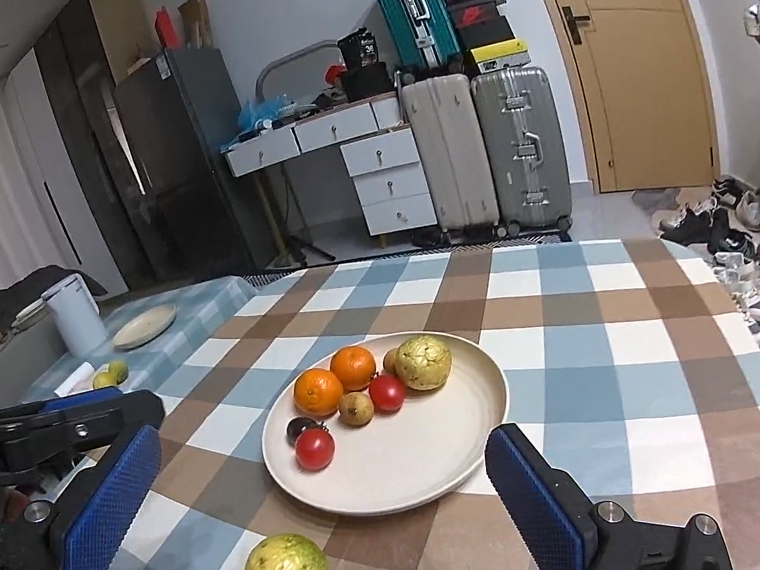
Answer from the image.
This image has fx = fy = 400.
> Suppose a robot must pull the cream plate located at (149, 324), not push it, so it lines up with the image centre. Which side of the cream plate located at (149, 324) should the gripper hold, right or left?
Right
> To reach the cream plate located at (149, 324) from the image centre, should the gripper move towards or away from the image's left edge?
Towards
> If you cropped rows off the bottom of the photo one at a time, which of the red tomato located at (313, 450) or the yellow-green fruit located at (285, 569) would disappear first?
The yellow-green fruit
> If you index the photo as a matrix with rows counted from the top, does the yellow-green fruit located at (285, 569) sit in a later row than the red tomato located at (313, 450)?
Yes
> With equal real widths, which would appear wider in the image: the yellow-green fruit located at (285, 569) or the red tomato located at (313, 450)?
The yellow-green fruit
